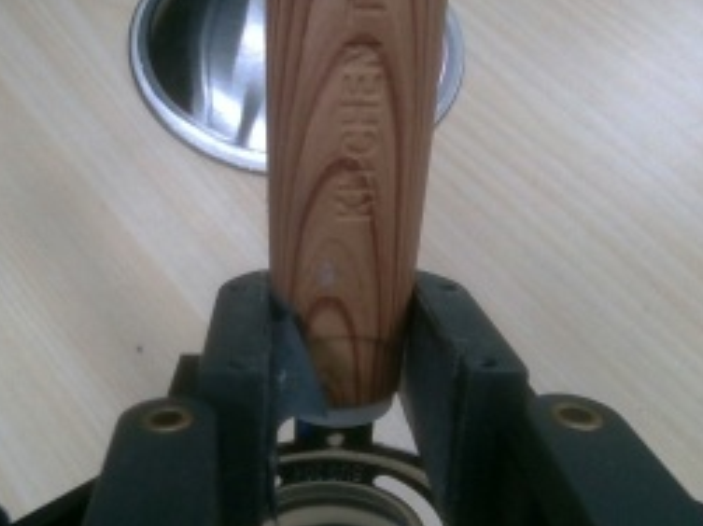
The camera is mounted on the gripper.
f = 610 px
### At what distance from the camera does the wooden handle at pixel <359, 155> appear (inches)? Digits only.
3.2

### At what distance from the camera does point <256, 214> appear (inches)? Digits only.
9.3

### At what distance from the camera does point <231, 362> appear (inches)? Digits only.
3.0

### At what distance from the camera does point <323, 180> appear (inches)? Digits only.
3.3

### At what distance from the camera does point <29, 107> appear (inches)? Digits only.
9.5

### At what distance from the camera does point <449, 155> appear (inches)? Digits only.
10.2

